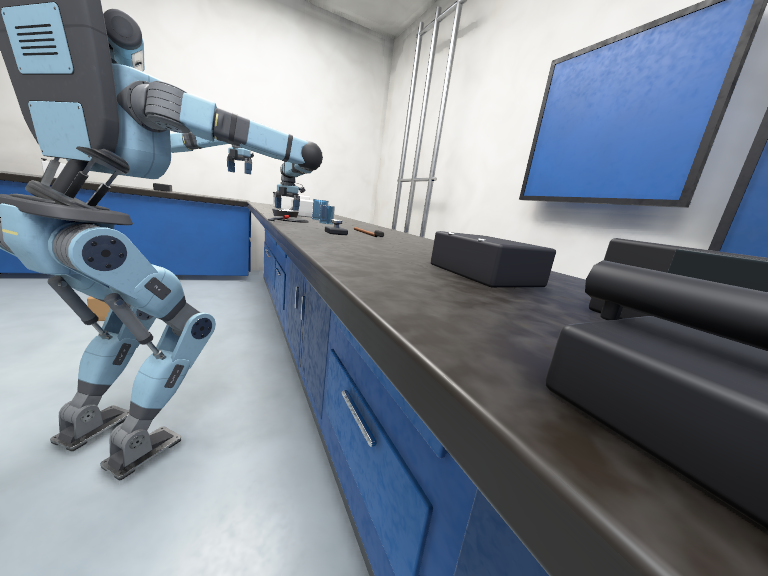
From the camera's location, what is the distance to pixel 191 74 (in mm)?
3243

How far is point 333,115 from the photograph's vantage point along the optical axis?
3.99 meters

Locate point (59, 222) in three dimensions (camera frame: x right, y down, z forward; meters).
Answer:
(-0.953, -0.192, 0.866)

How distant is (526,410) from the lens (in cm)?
21.5

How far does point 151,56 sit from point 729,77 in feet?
14.90

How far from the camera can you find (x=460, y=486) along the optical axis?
1.694 feet

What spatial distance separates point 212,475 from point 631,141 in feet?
8.15

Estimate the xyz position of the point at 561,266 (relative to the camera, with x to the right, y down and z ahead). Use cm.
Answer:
(121.4, -14.7, 201.6)

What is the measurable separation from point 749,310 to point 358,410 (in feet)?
2.76

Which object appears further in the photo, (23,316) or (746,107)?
(23,316)

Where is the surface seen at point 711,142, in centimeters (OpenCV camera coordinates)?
(143.3, -63.7, 129.0)

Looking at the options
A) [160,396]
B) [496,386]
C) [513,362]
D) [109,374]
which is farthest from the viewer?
[109,374]

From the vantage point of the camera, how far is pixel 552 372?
0.24 meters

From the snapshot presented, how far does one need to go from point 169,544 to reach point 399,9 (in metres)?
4.82

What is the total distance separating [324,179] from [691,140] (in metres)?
3.72

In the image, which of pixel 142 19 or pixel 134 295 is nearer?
pixel 134 295

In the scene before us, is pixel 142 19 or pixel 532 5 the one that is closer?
pixel 532 5

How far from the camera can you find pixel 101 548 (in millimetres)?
869

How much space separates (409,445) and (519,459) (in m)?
0.55

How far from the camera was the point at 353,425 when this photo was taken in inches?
36.97

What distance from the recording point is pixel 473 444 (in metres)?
0.21

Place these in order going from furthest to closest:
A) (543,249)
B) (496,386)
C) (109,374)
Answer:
1. (109,374)
2. (543,249)
3. (496,386)

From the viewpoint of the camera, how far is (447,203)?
10.089 ft
